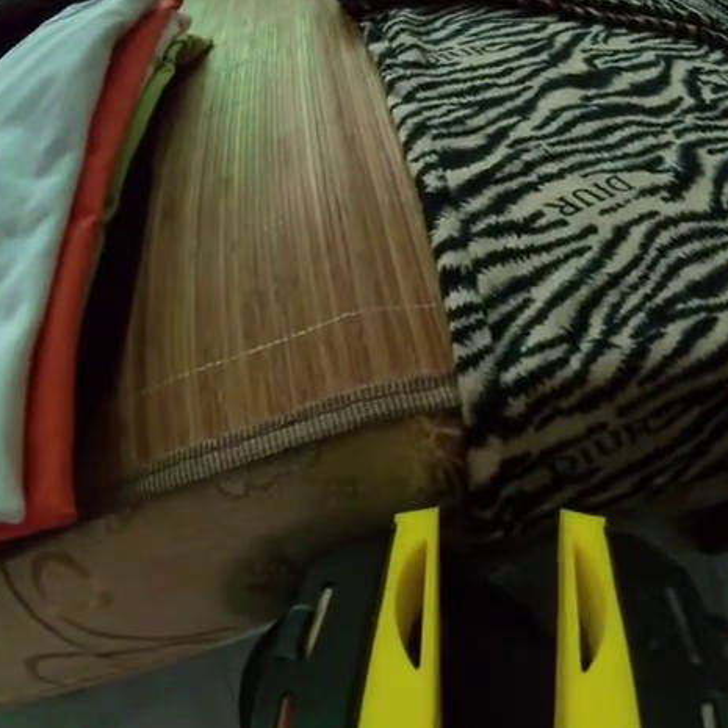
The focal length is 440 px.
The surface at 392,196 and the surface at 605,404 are 0.167 m apart.
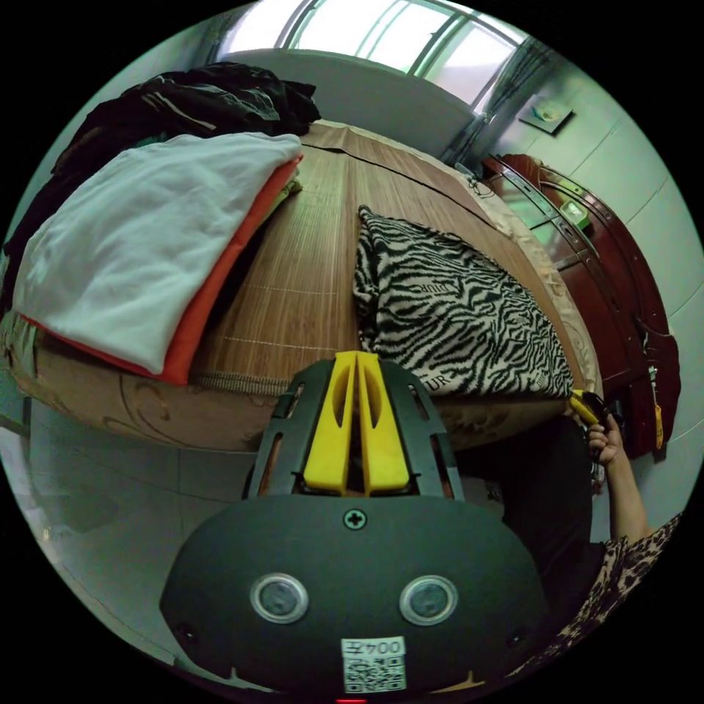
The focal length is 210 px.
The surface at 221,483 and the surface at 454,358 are 0.907 m apart.
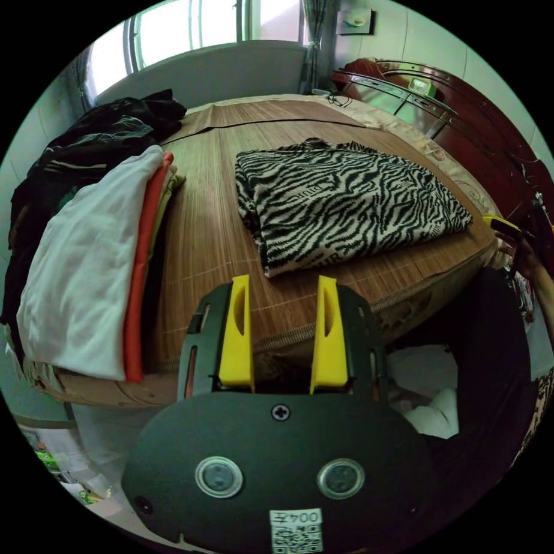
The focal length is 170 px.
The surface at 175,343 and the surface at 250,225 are 0.202 m apart.
